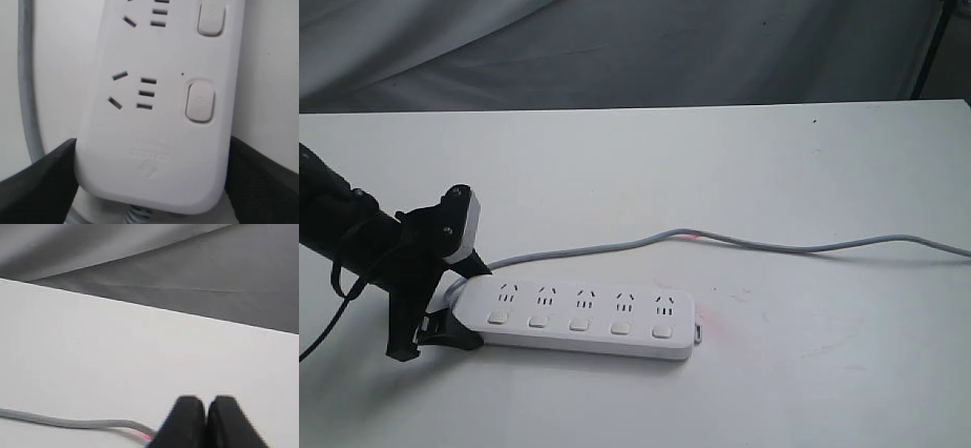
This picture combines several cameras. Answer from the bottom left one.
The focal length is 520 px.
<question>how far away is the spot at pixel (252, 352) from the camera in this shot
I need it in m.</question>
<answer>Estimated at 0.647 m.</answer>
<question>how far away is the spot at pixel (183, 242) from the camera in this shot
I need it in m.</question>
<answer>Estimated at 1.232 m.</answer>
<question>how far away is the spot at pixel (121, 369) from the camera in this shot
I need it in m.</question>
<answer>Estimated at 0.607 m.</answer>
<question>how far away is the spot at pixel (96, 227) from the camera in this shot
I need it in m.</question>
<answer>Estimated at 1.282 m.</answer>
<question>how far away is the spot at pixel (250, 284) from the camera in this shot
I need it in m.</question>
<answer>Estimated at 1.225 m.</answer>
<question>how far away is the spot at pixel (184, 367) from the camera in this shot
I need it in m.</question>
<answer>Estimated at 0.611 m.</answer>
